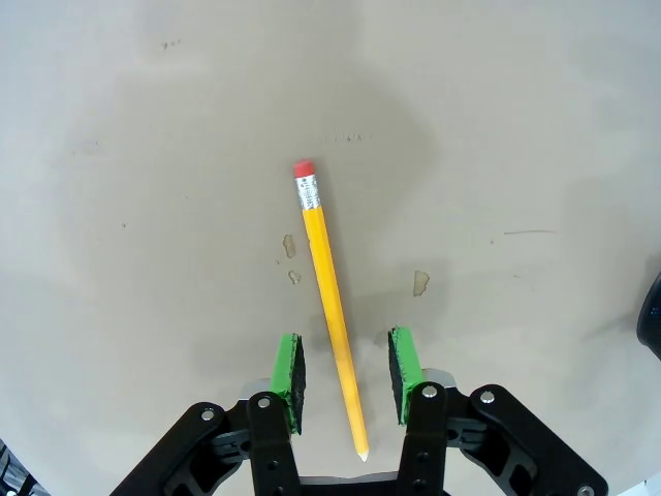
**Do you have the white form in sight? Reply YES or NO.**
NO

